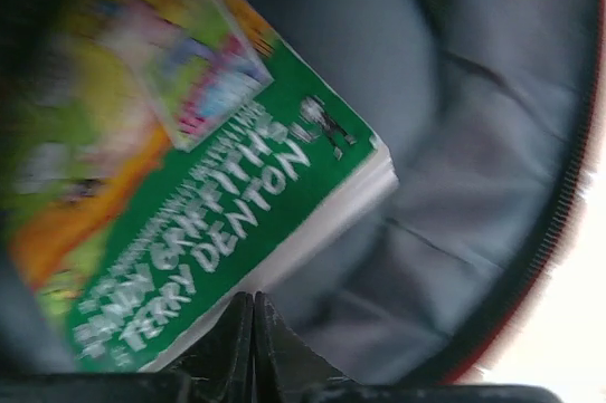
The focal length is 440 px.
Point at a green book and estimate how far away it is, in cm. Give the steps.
Location: (172, 161)
Endpoints: (14, 258), (289, 47)
Span in the image = sqrt((289 - 14)^2 + (258 - 47)^2) = 347 px
Real span: about 12.3 cm
Distance from the camera = focal length * real span / span in the image = 440 * 12.3 / 347 = 15.6 cm
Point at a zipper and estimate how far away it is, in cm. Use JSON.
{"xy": [480, 330], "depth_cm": 14.0}
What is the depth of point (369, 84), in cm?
16.1
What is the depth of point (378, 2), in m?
0.161
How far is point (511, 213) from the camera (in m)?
0.139
